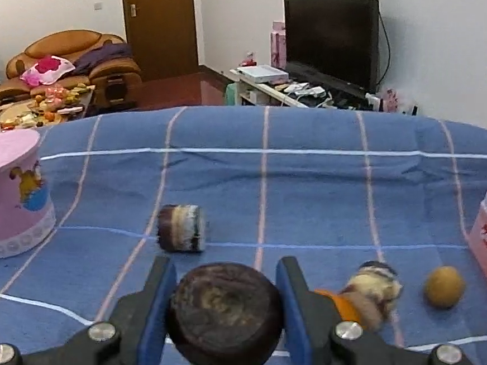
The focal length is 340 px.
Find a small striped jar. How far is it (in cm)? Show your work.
Location: (182, 227)
Edge pixels: (180, 204), (180, 253)
Size in the image = 253 - 204 = 49 px
Actual size ~ 3.5 cm
Distance = focal length * actual size / size in the image = 340 * 3.5 / 49 = 24.3 cm
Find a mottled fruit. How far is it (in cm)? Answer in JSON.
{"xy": [371, 291], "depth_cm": 16.7}
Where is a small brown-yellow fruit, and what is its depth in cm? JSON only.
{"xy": [445, 286], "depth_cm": 17.4}
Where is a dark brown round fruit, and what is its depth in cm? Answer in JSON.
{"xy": [226, 318], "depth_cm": 9.5}
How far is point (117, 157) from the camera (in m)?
0.326
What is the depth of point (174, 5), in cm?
384.8
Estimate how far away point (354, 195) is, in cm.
27.2
